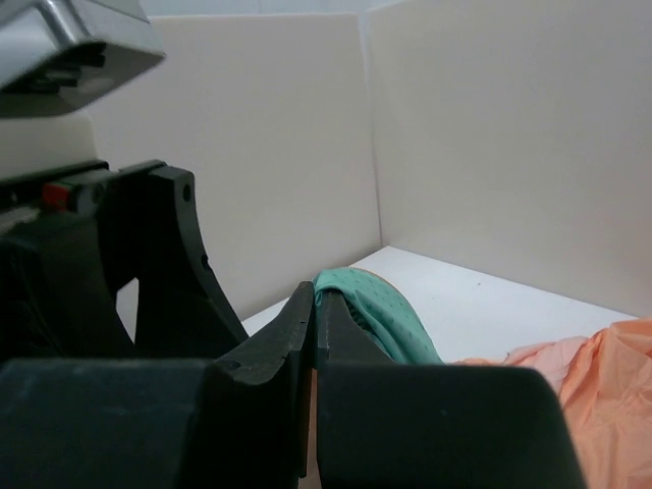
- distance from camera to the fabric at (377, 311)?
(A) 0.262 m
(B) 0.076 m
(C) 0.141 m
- C
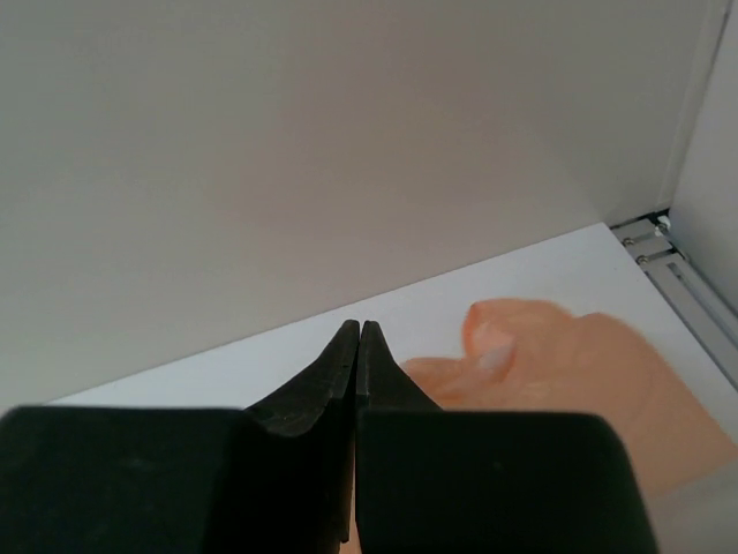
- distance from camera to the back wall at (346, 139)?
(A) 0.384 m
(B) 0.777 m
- A
